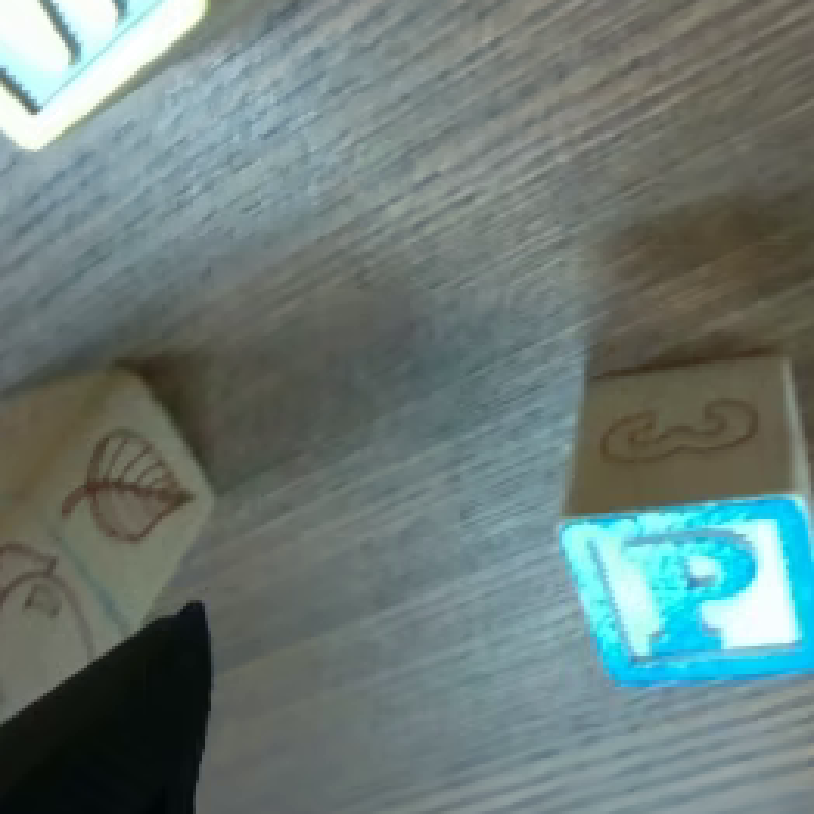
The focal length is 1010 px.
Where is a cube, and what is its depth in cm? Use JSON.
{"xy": [688, 532], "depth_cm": 11.9}
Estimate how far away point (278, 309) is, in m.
0.149
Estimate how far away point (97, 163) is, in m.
0.141
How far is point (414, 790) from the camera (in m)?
0.204
